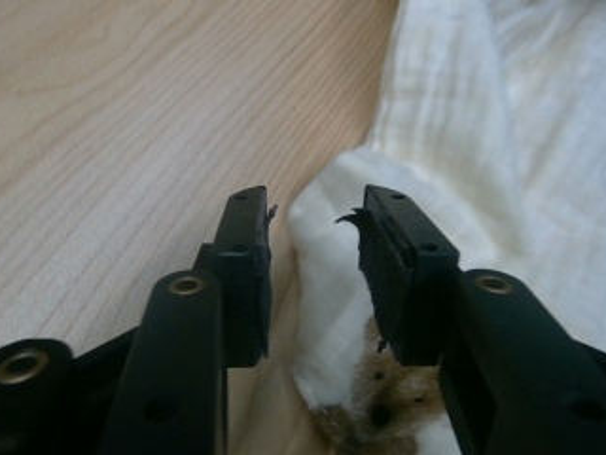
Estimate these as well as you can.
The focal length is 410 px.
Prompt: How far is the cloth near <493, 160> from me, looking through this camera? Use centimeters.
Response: Depth: 13.7 centimeters.

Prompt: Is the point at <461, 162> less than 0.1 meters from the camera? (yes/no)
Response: no

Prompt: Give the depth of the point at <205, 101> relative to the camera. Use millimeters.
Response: It's about 143 millimeters away.

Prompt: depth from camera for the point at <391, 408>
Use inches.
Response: It's roughly 3.8 inches from the lens.

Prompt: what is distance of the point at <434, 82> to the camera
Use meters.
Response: The camera is 0.142 meters from the point at <434, 82>.

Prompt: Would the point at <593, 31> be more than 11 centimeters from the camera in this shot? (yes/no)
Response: yes

